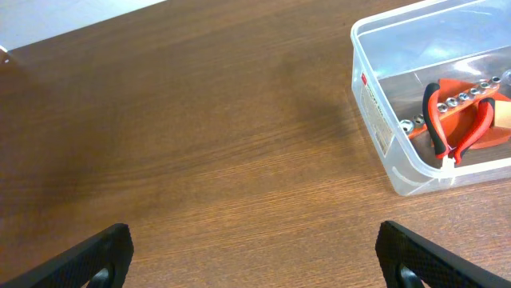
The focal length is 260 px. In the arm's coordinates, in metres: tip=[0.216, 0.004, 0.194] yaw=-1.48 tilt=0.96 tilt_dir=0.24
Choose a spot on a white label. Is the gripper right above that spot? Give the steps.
White label: at (384, 128)
Spot straight below the gripper: (296, 267)
Gap right in the picture ≈ 0.097 m
Gap up in the picture ≈ 0.116 m
Picture right, in the arm's axes = (cos(yaw), sin(yaw)) = (cos(-1.48), sin(-1.48)) = (0.091, -0.996)
Picture up, in the arm's axes = (-sin(yaw), cos(yaw)) = (0.996, 0.091)
Move = gap right × picture right + gap up × picture up = 0.097 × (0.091, -0.996) + 0.116 × (0.996, 0.091) = (0.124, -0.086) m
Goal = tip + move = (0.216, 0.004) + (0.124, -0.086) = (0.340, -0.082) m
Distance to move = √(0.124² + (-0.086)²) = 0.151 m
Lined up (within 0.02 m)? 0.151 ≥ 0.02, so no
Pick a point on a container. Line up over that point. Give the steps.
Container: at (433, 40)
Spot straight below the gripper: (296, 267)
Gap right in the picture ≈ 0.186 m
Gap up in the picture ≈ 0.244 m
Picture right, in the arm's axes = (cos(yaw), sin(yaw)) = (cos(-1.48), sin(-1.48)) = (0.091, -0.996)
Picture up, in the arm's axes = (-sin(yaw), cos(yaw)) = (0.996, 0.091)
Move = gap right × picture right + gap up × picture up = 0.186 × (0.091, -0.996) + 0.244 × (0.996, 0.091) = (0.260, -0.163) m
Goal = tip + move = (0.216, 0.004) + (0.260, -0.163) = (0.476, -0.159) m
Distance to move = √(0.260² + (-0.163)²) = 0.307 m
Lined up before moving (within 0.02 m)? 0.307 ≥ 0.02, so no
